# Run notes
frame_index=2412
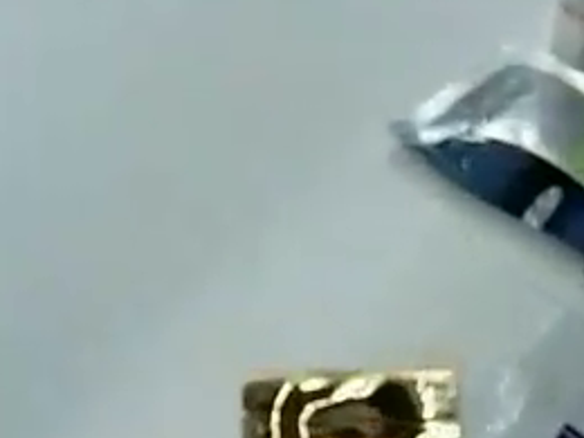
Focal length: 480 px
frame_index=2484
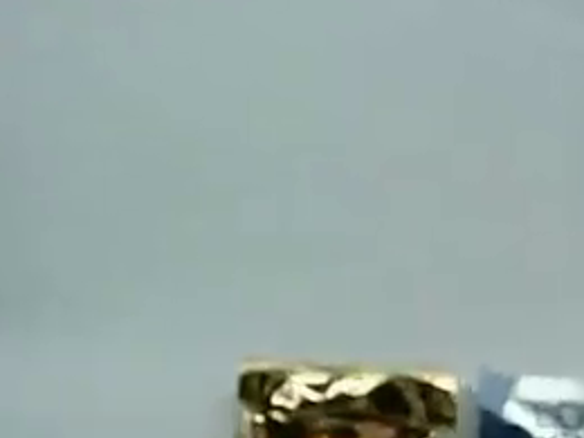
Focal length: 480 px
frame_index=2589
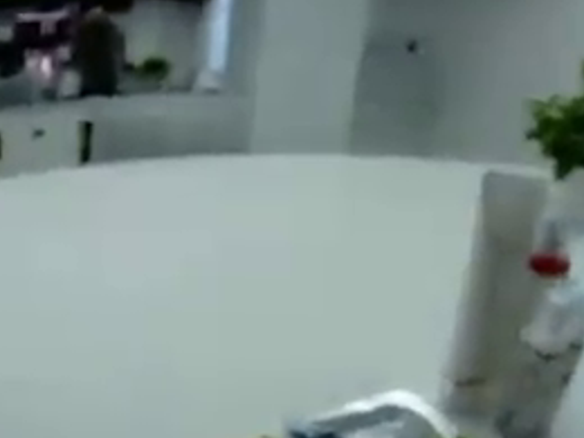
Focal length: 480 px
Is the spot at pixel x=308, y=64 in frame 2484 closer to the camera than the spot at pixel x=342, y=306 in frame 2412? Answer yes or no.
No
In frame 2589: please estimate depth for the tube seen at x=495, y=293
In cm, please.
29.2
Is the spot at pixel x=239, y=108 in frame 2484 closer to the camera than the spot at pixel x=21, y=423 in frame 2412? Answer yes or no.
No
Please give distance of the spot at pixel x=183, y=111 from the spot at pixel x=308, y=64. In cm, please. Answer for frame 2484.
8.0
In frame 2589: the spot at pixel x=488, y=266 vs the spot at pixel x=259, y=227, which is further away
spot at pixel x=259, y=227
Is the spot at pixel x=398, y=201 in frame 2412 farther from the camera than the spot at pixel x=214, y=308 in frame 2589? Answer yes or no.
No
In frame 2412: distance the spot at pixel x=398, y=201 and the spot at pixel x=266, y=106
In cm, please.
7.4
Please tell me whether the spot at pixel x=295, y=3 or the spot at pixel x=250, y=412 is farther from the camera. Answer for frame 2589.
spot at pixel x=295, y=3
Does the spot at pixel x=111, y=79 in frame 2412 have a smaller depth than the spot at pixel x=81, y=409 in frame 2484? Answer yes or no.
No
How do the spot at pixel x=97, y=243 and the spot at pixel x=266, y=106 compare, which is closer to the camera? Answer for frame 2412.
spot at pixel x=97, y=243
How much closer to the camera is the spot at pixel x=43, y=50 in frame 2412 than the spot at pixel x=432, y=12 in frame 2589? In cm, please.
274.3
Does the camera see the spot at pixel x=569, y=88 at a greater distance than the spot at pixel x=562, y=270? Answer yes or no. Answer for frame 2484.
Yes
